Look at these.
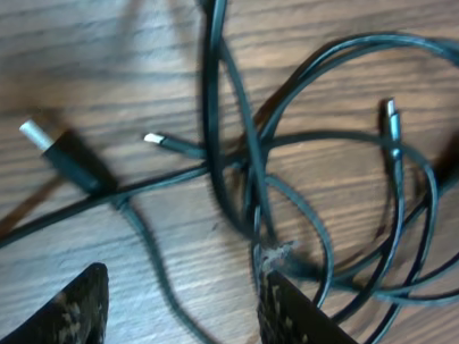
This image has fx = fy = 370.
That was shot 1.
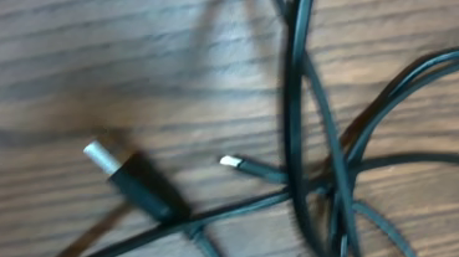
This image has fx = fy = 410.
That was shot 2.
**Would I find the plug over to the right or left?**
left

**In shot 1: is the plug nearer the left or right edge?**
left

